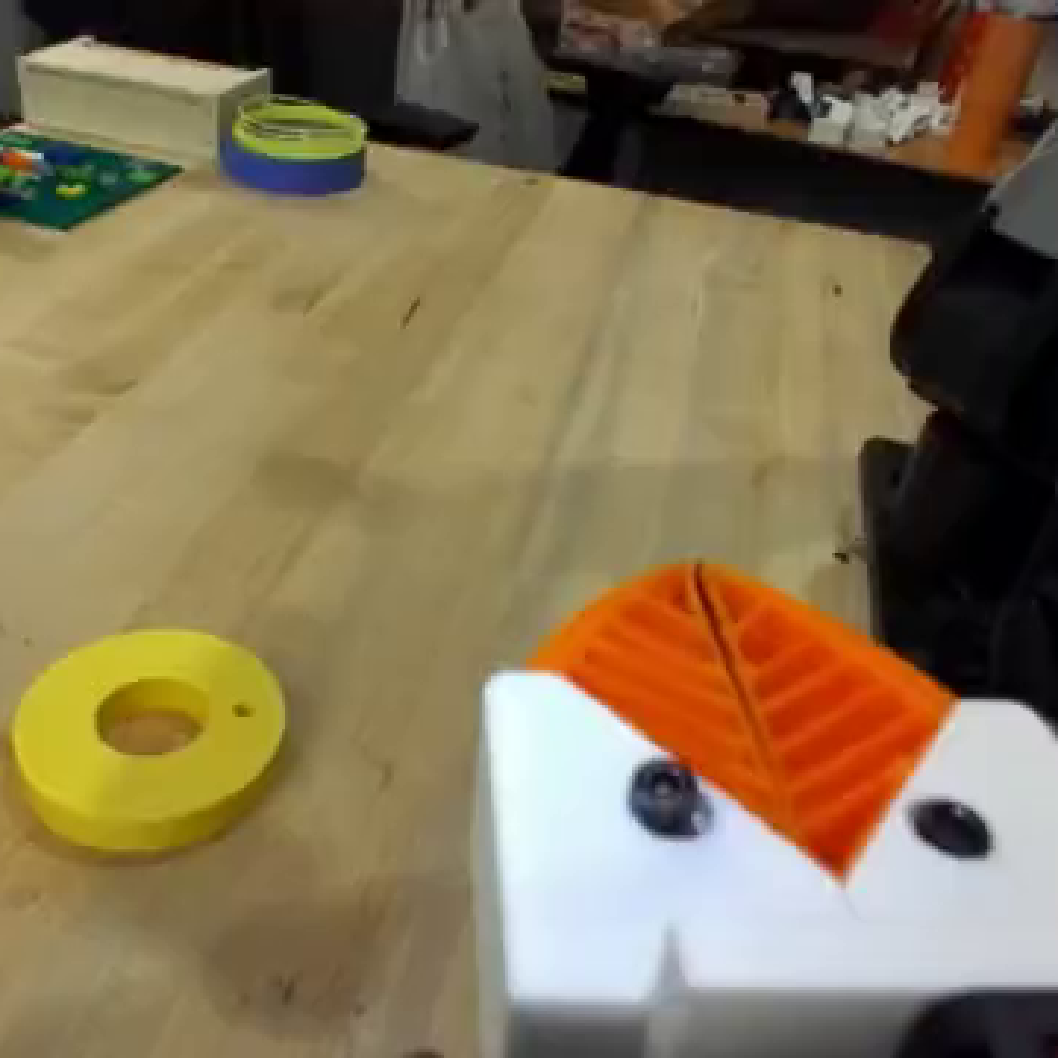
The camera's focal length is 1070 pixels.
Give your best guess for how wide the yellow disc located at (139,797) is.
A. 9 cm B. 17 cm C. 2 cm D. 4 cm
A.
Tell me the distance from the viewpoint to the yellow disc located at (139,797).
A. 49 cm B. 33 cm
B.
